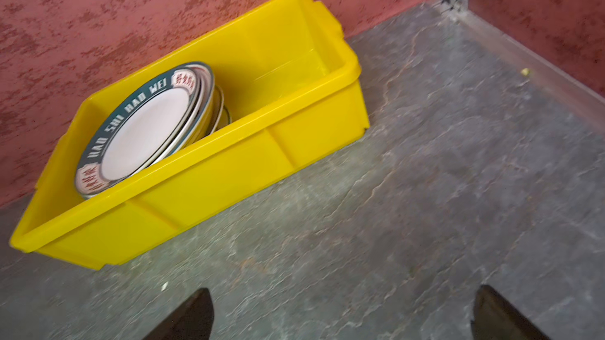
the yellow plastic bin at pixel x=281, y=58 along-axis offset from the gripper tips:
0.406 m
planar end effector move to the yellow plastic bin at pixel x=281, y=58:
Left: 0.097 m, then up: 0.008 m
